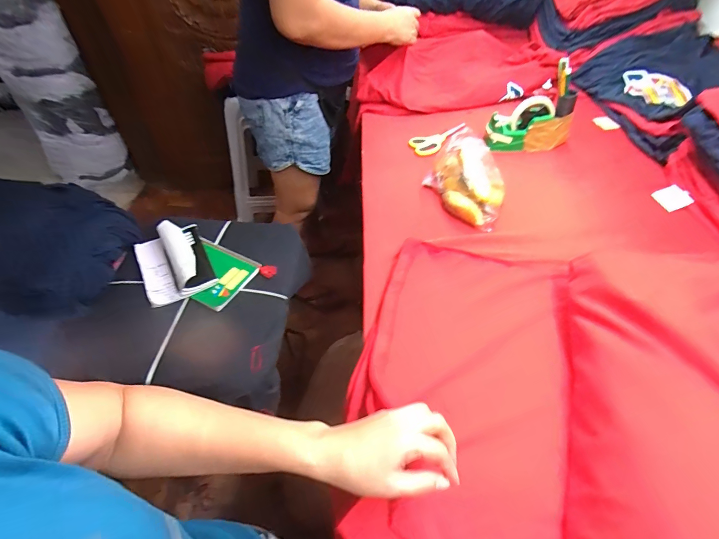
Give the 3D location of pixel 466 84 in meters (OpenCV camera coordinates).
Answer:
(0.309, -0.534, 1.056)

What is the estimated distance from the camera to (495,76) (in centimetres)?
104.0

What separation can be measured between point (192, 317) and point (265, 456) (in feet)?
1.750

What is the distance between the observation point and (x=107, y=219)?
0.831 m

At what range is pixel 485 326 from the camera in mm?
538

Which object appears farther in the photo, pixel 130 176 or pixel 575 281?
pixel 130 176

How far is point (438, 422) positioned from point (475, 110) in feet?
2.953

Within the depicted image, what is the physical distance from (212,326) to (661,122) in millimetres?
1100

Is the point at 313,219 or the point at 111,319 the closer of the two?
the point at 111,319

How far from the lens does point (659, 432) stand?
33.8cm

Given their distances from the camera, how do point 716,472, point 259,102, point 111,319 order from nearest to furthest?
1. point 716,472
2. point 111,319
3. point 259,102

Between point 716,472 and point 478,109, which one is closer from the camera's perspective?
point 716,472

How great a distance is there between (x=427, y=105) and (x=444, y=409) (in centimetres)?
83.5

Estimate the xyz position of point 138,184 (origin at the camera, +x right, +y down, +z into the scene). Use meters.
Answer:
(-1.288, -0.492, 2.131)

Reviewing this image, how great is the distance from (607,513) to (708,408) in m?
0.133

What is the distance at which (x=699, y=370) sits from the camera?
1.170 ft

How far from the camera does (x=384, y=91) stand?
3.297ft

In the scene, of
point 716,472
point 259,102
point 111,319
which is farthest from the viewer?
point 259,102

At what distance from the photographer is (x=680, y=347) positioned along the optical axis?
0.375 m

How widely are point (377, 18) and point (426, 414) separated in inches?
35.07

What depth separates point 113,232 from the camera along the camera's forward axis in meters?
0.841

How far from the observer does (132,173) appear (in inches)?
82.73

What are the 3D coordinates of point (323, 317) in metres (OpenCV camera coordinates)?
(-0.156, 0.211, 1.591)
